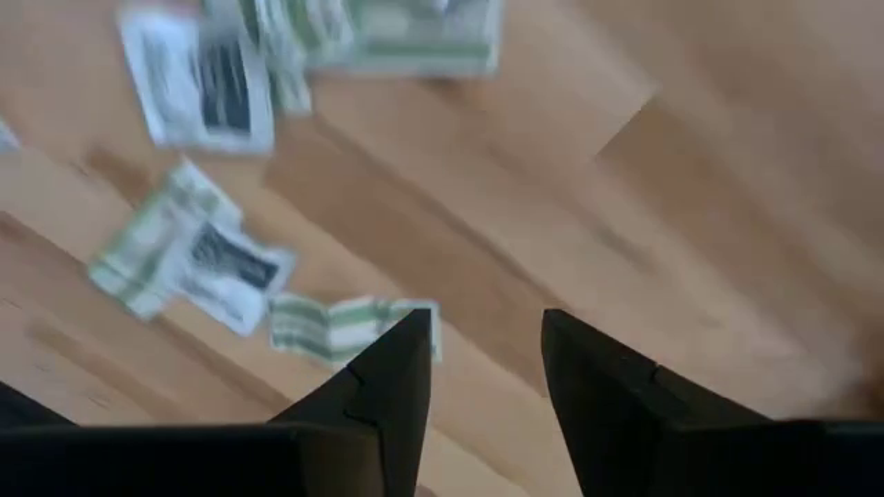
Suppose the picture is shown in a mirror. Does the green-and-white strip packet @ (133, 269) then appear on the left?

no

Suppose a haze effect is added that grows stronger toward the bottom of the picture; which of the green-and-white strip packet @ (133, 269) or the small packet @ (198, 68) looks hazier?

the green-and-white strip packet

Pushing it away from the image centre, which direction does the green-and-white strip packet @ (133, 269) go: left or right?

left

